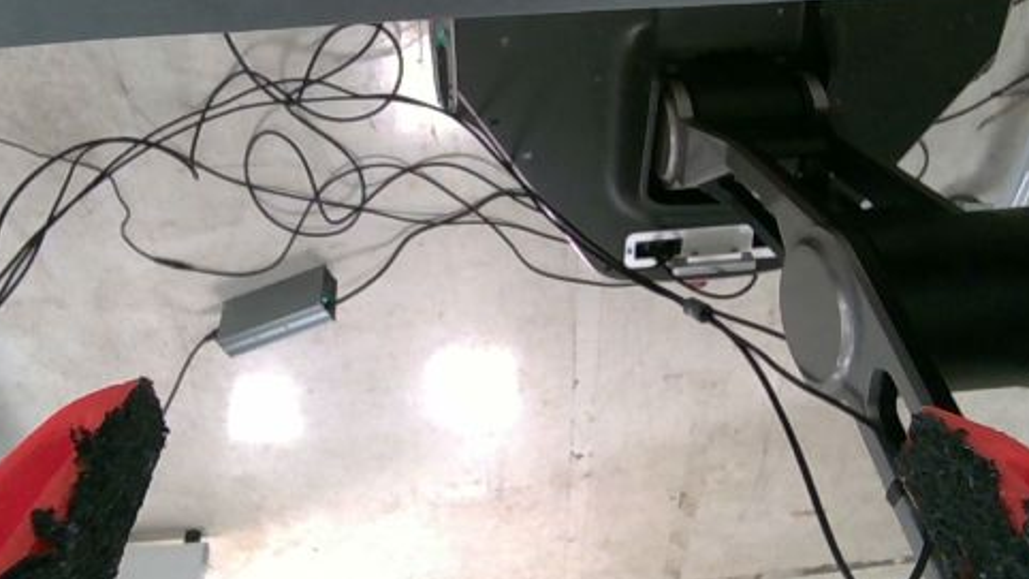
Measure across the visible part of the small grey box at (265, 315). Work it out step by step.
Physical span ≈ 22.2 cm
Opposite edges: (217, 333), (337, 289)
Span in the image = sqrt((337 - 217)^2 + (333 - 289)^2) = 128 px
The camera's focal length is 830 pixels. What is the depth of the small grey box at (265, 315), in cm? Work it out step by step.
Depth = focal length * physical span / span in the image = 830 * 22.2 / 128 = 144.0 cm
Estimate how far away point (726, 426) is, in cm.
183.0
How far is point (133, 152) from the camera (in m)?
1.273
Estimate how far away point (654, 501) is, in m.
2.000
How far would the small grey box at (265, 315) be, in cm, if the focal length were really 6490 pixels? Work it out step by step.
Depth = focal length * physical span / span in the image = 6490 * 22.2 / 128 = 1125.6 cm
